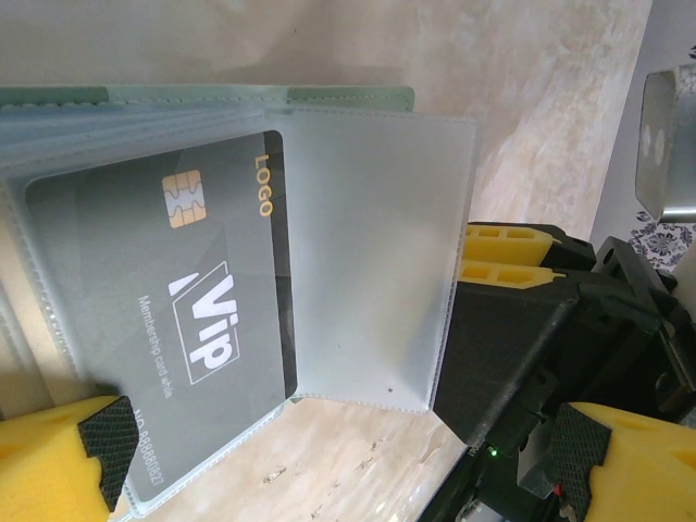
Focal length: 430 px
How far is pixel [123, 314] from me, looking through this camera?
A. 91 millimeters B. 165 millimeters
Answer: A
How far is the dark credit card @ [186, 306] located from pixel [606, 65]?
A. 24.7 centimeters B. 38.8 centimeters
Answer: B
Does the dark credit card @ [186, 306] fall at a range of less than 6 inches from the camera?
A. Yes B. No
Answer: A
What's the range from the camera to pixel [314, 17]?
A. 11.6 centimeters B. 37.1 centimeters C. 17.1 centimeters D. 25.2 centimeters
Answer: A
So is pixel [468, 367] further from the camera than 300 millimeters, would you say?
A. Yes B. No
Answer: B
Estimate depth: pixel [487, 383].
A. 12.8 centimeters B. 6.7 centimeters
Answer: A
